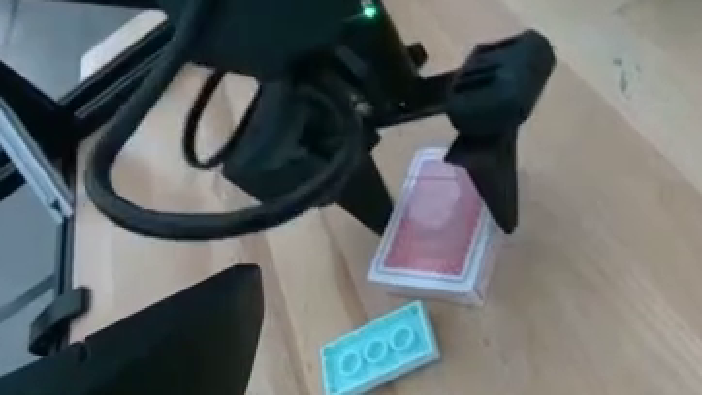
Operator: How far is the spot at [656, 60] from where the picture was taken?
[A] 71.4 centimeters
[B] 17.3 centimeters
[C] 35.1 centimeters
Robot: [C]
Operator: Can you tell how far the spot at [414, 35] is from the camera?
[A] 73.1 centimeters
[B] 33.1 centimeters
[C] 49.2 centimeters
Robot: [C]
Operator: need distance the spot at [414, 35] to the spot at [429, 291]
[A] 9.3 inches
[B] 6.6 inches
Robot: [A]
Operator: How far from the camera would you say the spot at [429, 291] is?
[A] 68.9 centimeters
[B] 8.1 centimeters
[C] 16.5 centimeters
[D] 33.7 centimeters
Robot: [D]
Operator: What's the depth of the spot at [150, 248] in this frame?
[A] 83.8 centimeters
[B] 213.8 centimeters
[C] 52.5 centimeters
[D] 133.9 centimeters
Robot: [C]
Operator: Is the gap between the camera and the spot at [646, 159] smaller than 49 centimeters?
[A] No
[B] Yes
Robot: [B]
